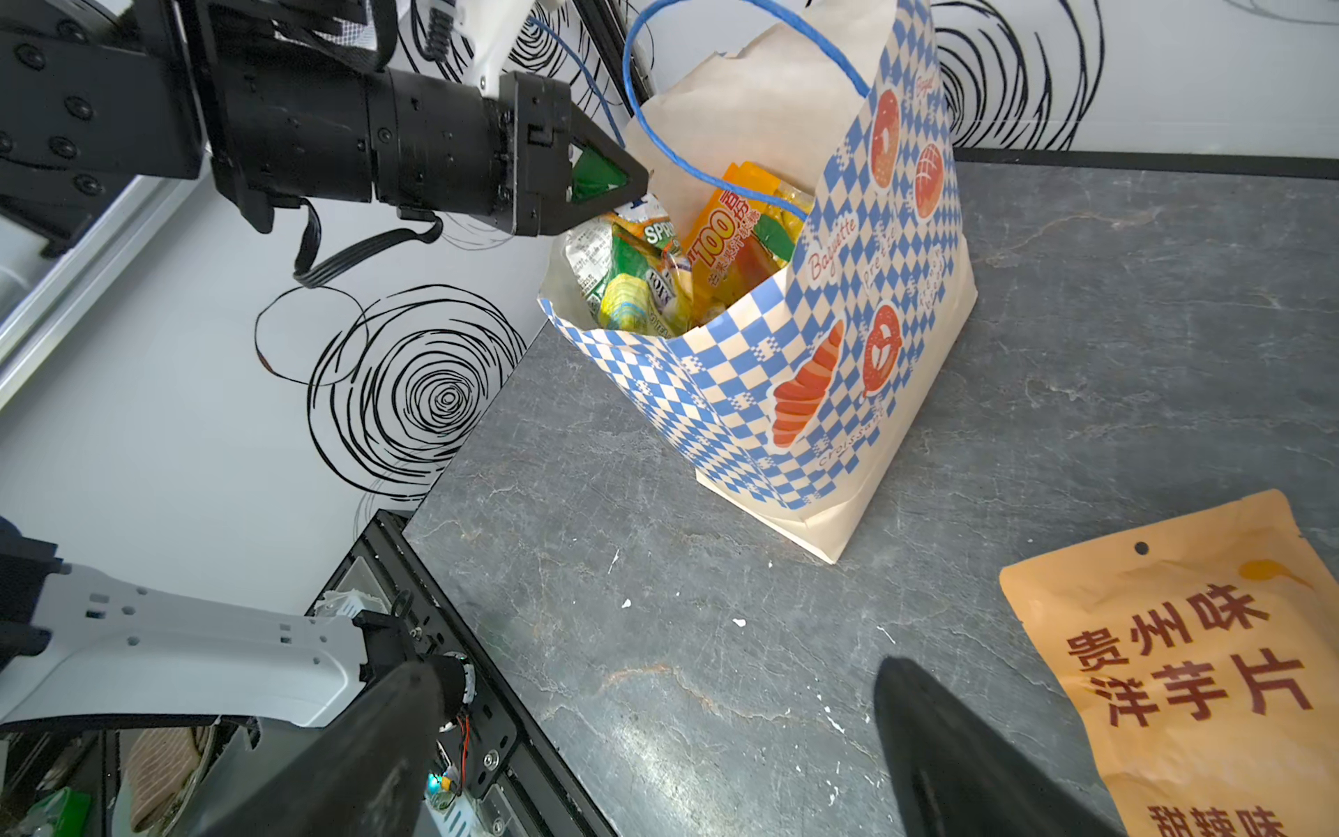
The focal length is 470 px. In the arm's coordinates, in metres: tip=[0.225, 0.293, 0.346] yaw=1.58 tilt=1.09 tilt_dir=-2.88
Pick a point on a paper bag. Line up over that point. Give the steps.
Paper bag: at (1178, 617)
Going straight down, the gripper lands at: (848, 718)
Gap right in the picture ≈ 0.193 m
Gap up in the picture ≈ 0.041 m
Picture right, in the arm's axes = (cos(yaw), sin(yaw)) = (cos(1.58), sin(1.58)) = (-0.009, 1.000)
Picture up, in the arm's axes = (-sin(yaw), cos(yaw)) = (-1.000, -0.009)
Move = gap right · picture right + gap up · picture up = 0.193 · (-0.009, 1.000) + 0.041 · (-1.000, -0.009) = (-0.043, 0.193) m
New position = tip + move = (0.225, 0.293) + (-0.043, 0.193) = (0.182, 0.486) m
Distance to move = √((-0.043)² + 0.193²) = 0.198 m
Lined up to begin with (within 0.02 m)? 0.198 ≥ 0.02, so no
